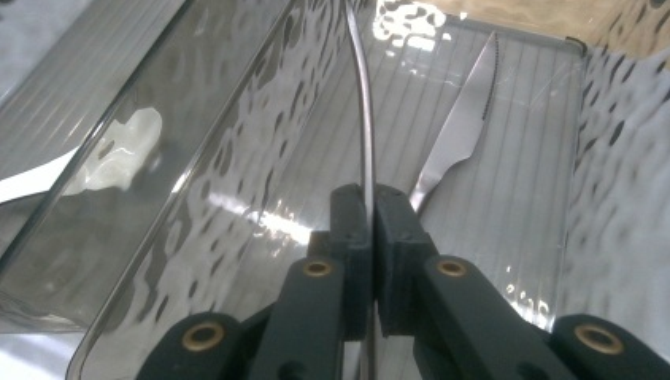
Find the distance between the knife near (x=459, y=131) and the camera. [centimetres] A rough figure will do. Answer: Approximately 20 cm.
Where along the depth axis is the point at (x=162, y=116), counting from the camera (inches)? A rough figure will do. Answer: The depth is 6 in.
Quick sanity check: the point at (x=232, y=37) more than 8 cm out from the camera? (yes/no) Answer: Yes.
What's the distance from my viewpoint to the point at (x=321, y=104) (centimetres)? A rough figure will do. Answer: About 21 cm from the camera.
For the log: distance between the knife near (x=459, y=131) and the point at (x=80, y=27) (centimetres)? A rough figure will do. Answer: They're about 27 cm apart.
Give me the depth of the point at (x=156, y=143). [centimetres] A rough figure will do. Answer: The point at (x=156, y=143) sits about 15 cm away.
